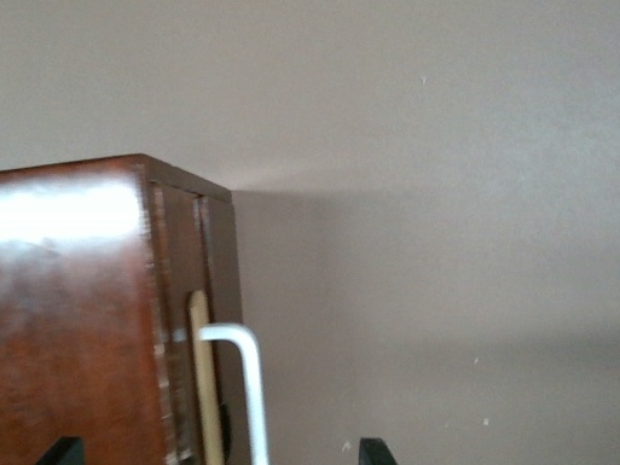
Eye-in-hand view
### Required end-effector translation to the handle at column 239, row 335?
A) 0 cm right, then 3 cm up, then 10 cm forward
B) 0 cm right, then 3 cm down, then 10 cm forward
A)

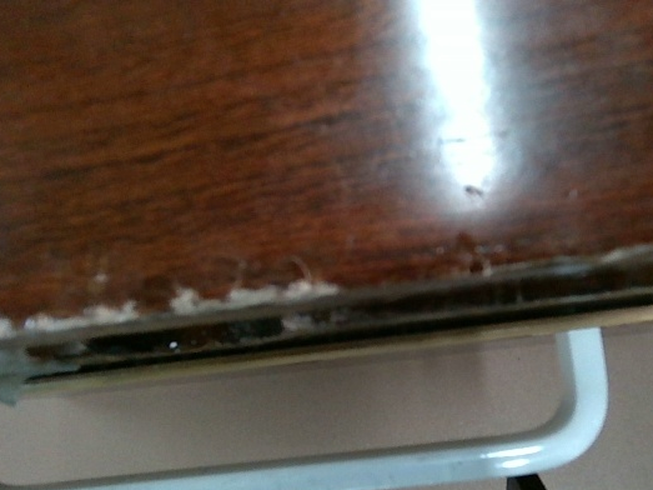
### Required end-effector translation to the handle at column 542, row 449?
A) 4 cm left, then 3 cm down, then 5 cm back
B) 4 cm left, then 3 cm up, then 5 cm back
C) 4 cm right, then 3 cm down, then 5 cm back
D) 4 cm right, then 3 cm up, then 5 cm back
D)

